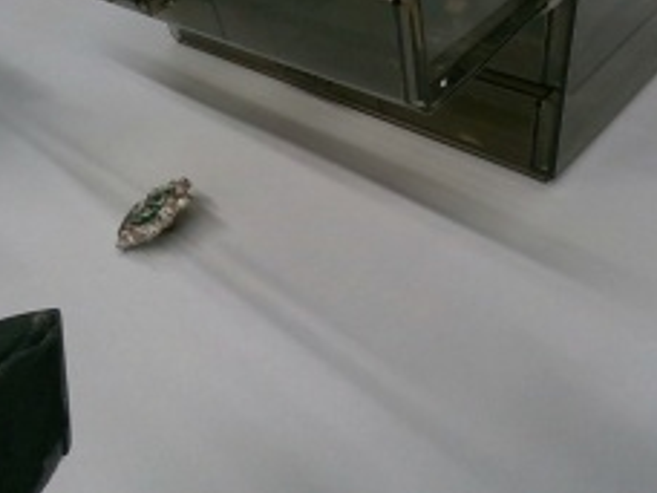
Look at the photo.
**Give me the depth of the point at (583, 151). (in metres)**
Approximately 0.241 metres

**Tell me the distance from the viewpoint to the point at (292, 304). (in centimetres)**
Approximately 21.6 centimetres

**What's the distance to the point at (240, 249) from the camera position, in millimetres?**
Approximately 239 millimetres

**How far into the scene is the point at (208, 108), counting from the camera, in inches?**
Approximately 12.2 inches

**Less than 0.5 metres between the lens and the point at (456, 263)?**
Yes

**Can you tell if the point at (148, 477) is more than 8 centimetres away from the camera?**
Yes

